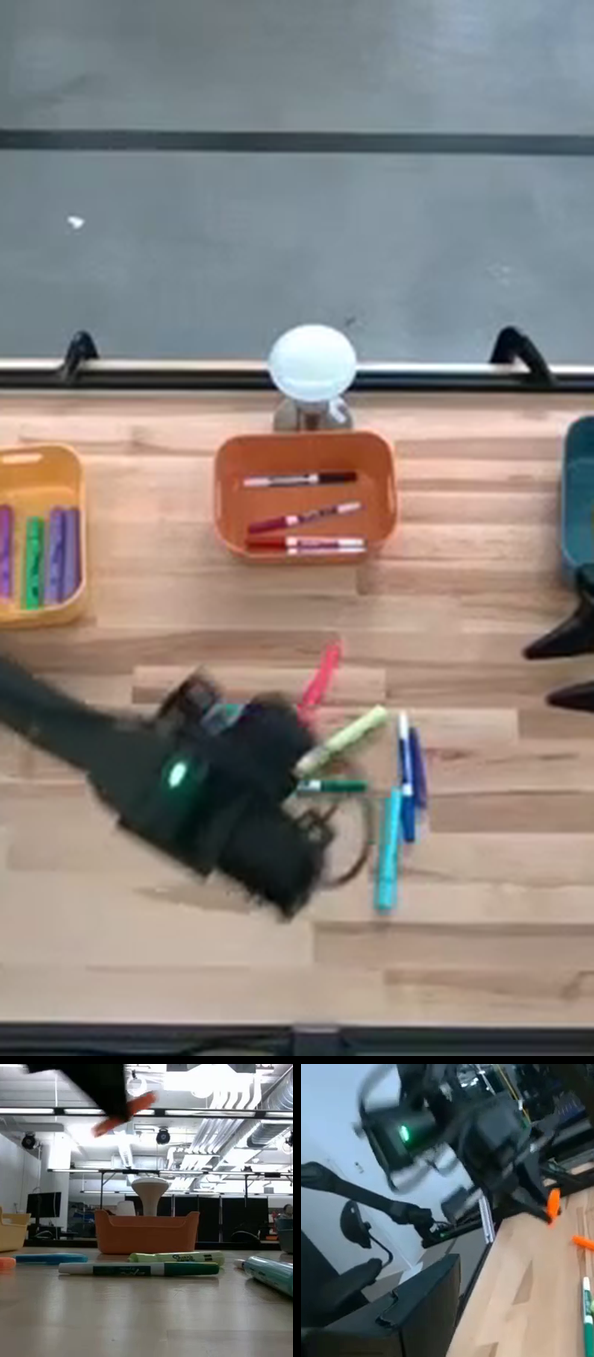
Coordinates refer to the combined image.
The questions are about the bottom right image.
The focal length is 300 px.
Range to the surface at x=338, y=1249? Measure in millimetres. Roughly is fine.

2889 mm

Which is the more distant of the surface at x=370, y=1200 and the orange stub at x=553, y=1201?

the surface at x=370, y=1200

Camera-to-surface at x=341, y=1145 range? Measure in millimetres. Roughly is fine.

3128 mm

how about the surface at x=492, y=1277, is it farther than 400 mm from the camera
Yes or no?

yes

